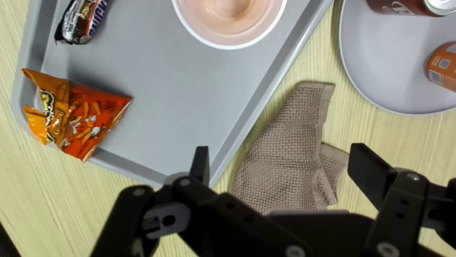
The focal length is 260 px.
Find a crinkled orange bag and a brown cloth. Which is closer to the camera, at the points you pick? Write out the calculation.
Crinkled orange bag: pixel (84, 111), depth ≈ 31.7 cm
Brown cloth: pixel (292, 167), depth ≈ 36.2 cm
Comparison: 31.7 < 36.2
Answer: crinkled orange bag
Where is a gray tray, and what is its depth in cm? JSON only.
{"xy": [200, 87], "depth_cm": 35.9}
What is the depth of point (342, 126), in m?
0.392
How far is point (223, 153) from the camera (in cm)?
39.5
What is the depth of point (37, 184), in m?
0.427
